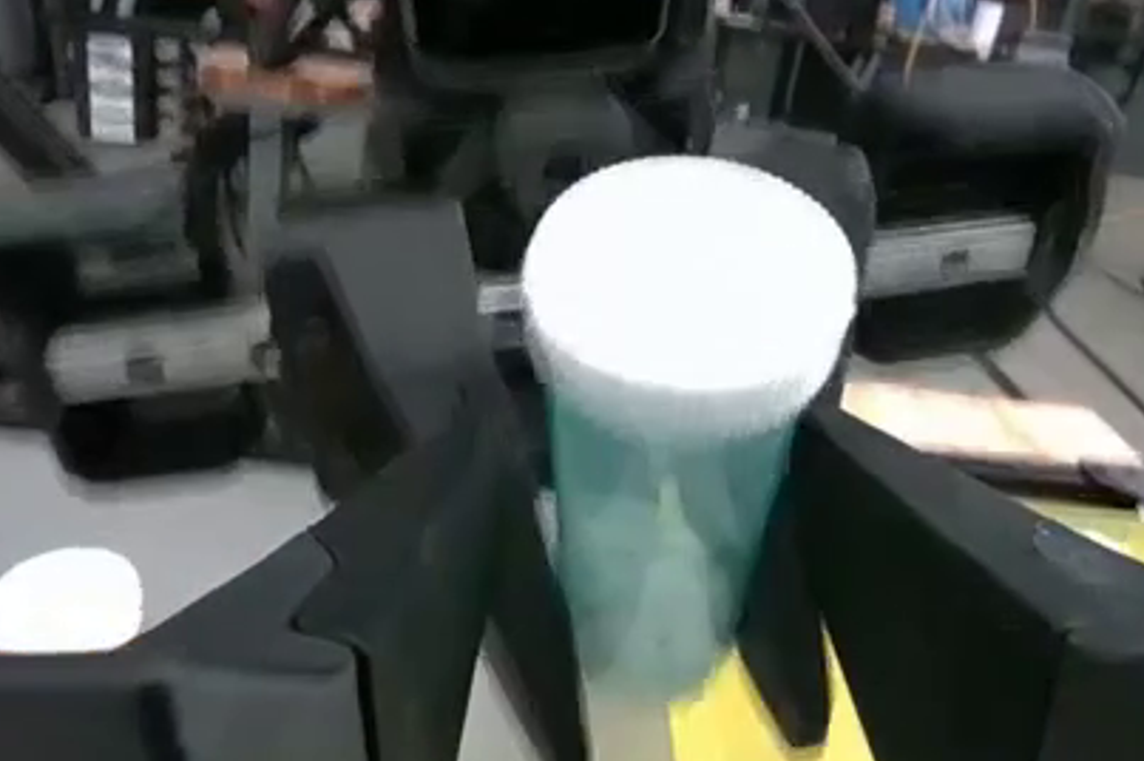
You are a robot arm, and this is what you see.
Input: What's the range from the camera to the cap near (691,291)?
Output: 7.3 cm
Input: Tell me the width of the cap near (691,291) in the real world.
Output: 2.6 cm
